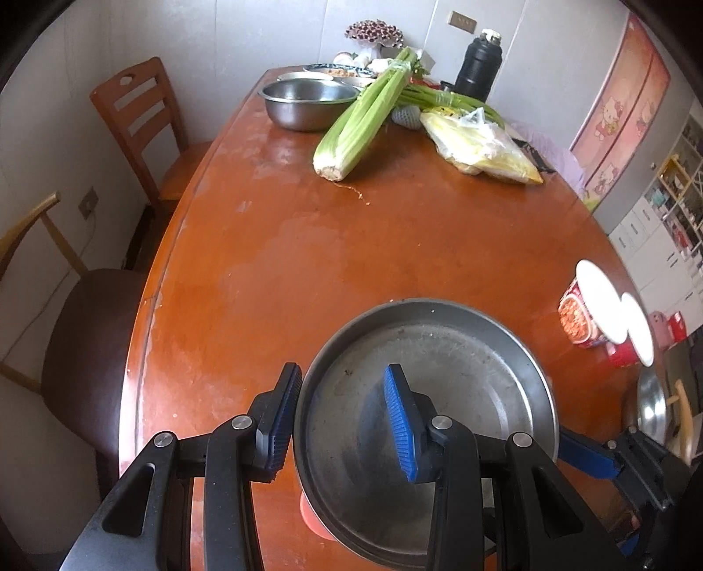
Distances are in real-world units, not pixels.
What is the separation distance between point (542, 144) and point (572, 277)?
1189 millimetres

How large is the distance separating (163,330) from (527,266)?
1.273 feet

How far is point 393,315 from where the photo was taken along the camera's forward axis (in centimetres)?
13.9

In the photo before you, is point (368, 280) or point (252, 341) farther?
point (368, 280)

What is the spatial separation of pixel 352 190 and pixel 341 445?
267 millimetres

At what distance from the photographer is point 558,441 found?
0.10m

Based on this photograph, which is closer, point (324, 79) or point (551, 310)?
point (551, 310)

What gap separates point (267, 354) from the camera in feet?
0.61

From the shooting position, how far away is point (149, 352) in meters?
0.17

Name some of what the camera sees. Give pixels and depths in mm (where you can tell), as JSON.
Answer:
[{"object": "black flask", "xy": [479, 66]}, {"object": "yellow plastic bag", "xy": [479, 145], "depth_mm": 322}, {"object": "steel bowl", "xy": [310, 103], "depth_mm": 304}, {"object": "round steel pan", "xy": [444, 395], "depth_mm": 133}]

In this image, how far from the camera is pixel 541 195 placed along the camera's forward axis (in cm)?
40.5

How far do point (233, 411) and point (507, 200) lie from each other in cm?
45.1

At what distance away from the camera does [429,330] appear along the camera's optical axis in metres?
0.14

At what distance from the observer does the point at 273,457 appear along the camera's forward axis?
0.07m

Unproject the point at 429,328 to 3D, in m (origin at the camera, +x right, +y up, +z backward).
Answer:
(0.045, -0.015, -0.144)

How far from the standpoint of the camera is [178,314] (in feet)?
0.62

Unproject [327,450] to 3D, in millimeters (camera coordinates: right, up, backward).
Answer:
(-9, -68, -110)

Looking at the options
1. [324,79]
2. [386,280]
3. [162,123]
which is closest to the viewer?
[386,280]
